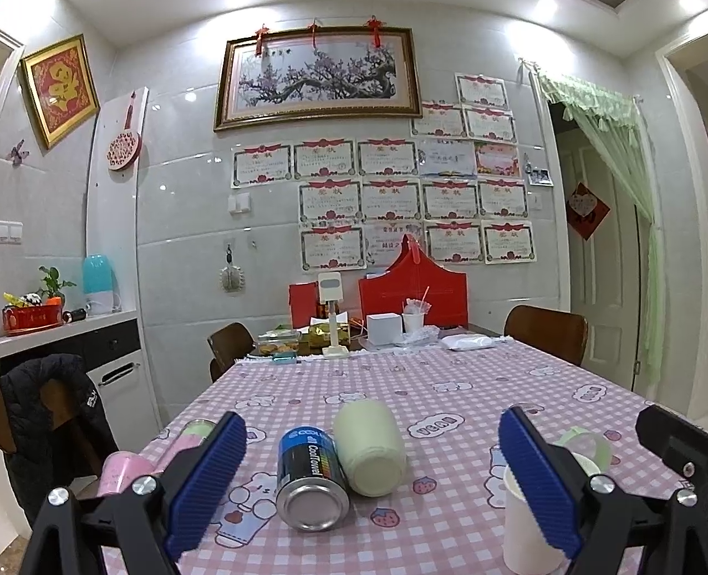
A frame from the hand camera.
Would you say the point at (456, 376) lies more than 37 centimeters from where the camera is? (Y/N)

Y

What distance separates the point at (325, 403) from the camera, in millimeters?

587 millimeters

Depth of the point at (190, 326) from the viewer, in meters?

1.439 meters

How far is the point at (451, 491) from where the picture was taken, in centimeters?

29.8 centimeters

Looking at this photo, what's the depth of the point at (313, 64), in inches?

55.3 inches

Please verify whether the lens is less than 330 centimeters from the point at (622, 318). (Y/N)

Y

